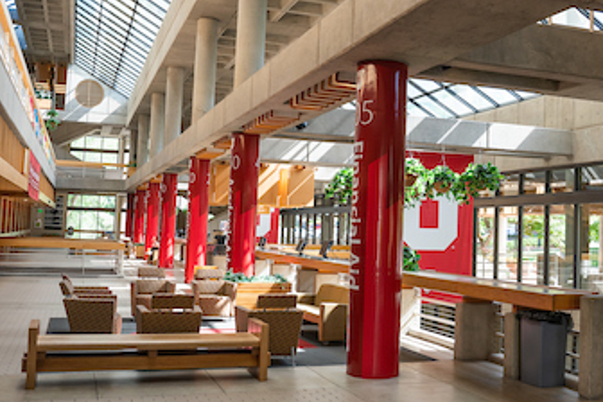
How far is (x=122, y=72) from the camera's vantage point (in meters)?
41.9

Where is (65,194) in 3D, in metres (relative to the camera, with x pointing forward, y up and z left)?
(49.89, 0.45, 15.23)

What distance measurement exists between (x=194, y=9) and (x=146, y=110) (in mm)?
21139

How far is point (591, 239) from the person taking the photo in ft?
51.5

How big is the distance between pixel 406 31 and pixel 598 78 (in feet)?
10.7

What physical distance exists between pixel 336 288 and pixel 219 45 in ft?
45.5

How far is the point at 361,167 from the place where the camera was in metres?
8.37

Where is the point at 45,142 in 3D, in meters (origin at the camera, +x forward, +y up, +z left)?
(32.56, 2.50, 10.78)

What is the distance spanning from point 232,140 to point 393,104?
301 inches

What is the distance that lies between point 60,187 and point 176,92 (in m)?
19.1

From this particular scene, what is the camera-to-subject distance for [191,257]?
22.0 m

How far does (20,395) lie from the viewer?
7244mm

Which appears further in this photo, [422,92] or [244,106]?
[422,92]

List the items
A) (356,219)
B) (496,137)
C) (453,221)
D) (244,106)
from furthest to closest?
1. (453,221)
2. (496,137)
3. (244,106)
4. (356,219)

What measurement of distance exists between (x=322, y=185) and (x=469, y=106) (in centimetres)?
1752

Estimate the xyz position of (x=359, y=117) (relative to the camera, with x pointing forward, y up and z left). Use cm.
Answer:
(845, 95, -67)

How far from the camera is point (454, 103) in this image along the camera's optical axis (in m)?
20.2

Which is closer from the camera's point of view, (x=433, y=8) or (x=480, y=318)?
(x=433, y=8)

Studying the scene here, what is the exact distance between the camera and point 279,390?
7645mm

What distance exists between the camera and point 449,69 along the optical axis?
9.11 meters

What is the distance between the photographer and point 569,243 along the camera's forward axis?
649 inches

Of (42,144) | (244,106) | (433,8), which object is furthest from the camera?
(42,144)

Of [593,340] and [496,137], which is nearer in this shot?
[593,340]
